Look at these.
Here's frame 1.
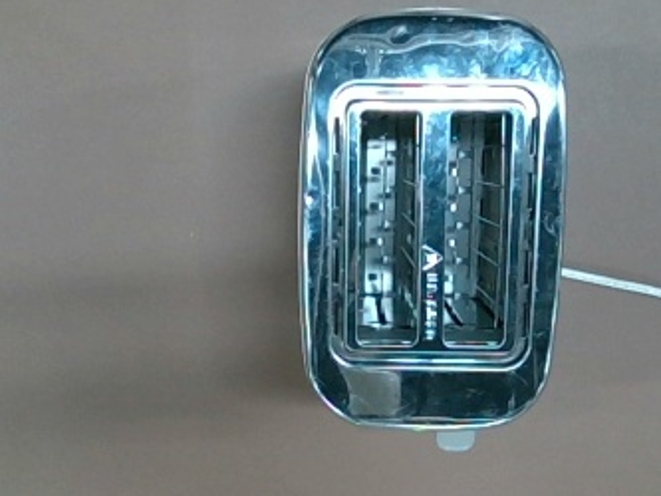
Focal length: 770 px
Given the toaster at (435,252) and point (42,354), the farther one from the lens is point (42,354).
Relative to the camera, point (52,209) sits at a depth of 25 inches.
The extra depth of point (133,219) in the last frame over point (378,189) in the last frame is 6 inches.
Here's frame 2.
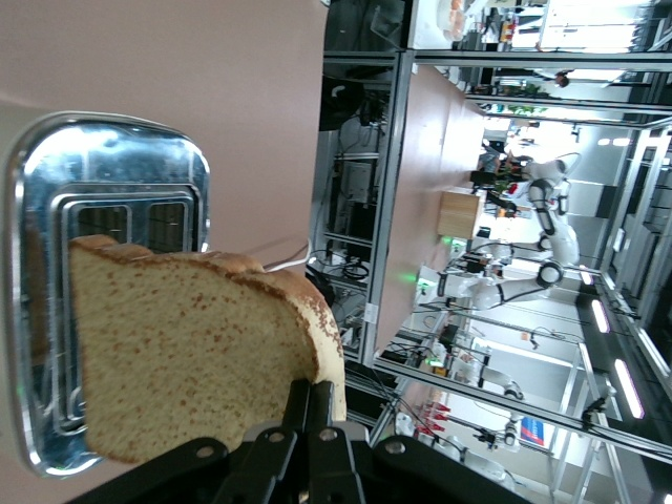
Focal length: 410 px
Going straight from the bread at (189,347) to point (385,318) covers 62 inches.
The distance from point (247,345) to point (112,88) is 16 inches.
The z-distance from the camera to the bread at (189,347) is 7 inches.
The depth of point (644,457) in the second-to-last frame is 26 inches.
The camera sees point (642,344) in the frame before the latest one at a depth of 25 inches.
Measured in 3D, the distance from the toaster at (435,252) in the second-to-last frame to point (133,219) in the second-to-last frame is 11 inches.
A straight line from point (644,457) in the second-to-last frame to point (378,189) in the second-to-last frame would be 14 inches long.
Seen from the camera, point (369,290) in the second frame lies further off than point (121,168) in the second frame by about 53 inches.
